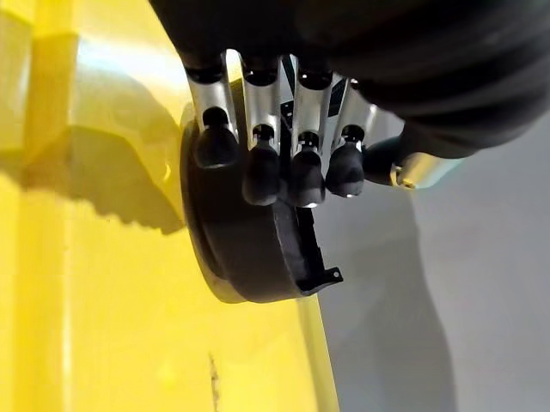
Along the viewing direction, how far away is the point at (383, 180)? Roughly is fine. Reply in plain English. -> The depth is 11 centimetres.
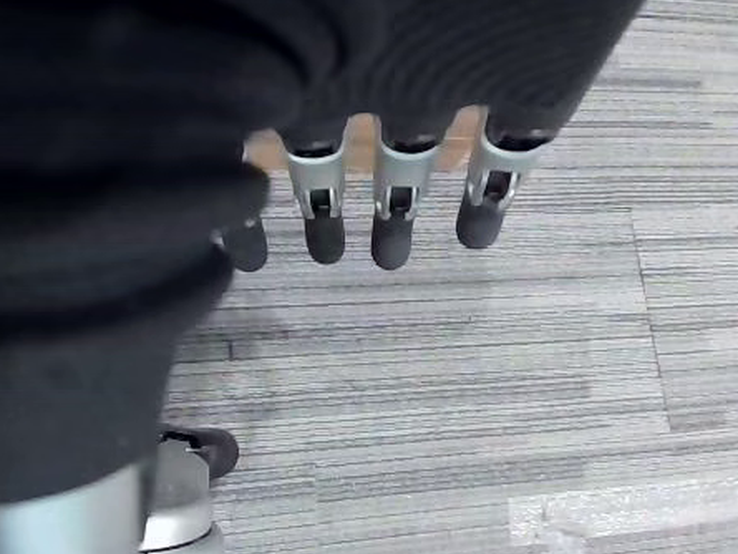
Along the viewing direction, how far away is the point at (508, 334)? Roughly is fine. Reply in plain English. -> The depth is 68 centimetres.
